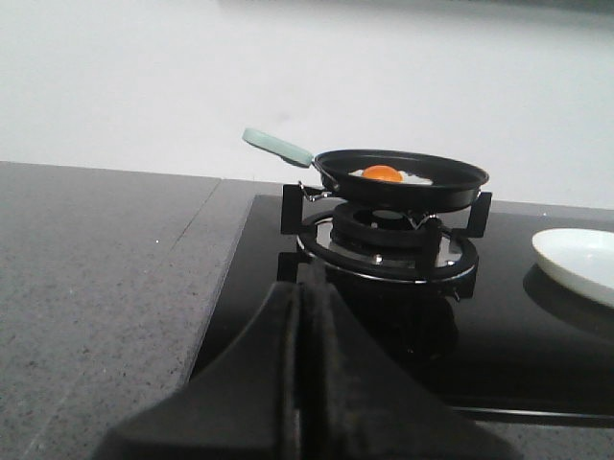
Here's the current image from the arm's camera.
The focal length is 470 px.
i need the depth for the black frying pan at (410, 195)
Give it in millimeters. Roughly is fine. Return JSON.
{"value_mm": 384}
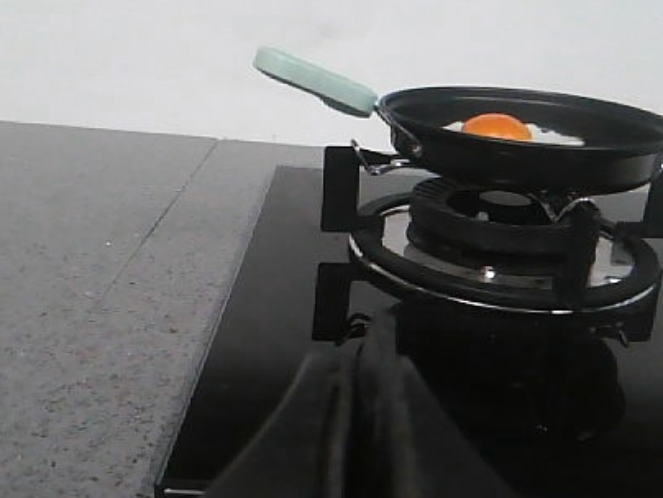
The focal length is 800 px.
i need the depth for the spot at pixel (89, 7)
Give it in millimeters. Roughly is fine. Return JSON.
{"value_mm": 696}
